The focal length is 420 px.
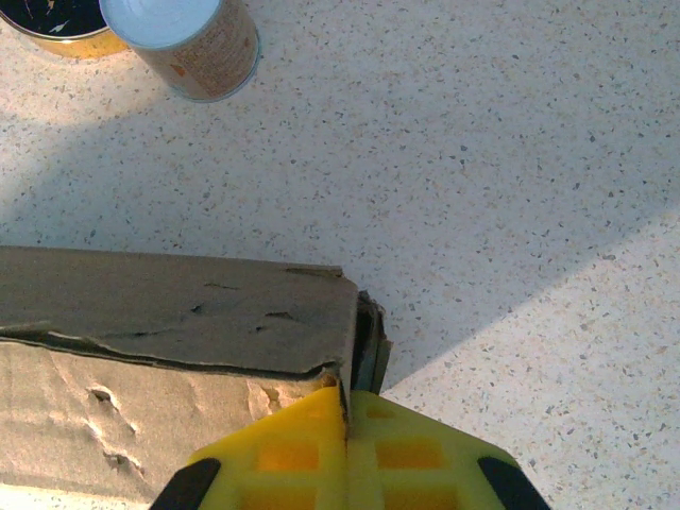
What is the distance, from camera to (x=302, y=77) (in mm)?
282

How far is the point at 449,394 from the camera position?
0.811ft

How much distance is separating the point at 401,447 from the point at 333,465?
0.051 ft

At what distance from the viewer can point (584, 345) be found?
0.242m

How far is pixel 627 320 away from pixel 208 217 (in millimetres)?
266

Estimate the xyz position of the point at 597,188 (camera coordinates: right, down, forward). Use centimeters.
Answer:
(15.6, -4.3, 25.1)

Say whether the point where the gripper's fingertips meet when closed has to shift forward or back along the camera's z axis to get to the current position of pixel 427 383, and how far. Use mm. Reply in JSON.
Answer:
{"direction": "forward", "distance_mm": 157}

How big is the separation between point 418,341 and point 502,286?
61 mm

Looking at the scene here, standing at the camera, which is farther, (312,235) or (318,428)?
(312,235)

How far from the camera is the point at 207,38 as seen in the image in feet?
0.767

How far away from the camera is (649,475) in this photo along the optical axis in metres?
0.230

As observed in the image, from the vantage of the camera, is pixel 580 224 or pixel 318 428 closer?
pixel 318 428

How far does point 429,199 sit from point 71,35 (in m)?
0.268

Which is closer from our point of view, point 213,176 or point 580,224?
point 580,224

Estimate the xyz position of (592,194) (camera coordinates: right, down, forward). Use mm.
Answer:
(153, -39, 251)

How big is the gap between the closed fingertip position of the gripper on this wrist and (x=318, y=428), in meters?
0.021

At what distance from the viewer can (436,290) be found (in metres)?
0.255

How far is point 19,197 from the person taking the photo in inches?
11.66

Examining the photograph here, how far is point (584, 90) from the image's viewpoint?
0.849 feet

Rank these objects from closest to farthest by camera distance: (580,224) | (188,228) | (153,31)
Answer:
(153,31) < (580,224) < (188,228)

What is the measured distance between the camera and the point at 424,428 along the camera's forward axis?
0.072 meters

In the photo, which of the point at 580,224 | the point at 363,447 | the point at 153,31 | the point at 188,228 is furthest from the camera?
the point at 188,228

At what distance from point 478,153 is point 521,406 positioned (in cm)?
15.5

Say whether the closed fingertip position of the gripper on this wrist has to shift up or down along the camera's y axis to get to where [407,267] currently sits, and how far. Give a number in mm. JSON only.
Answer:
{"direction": "up", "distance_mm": 30}

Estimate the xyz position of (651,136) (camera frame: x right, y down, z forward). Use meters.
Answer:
(0.189, -0.075, 0.251)

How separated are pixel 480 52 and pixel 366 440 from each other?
274mm

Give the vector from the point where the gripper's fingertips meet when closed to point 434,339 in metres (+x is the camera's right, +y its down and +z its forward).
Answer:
(0.055, 0.014, 0.159)
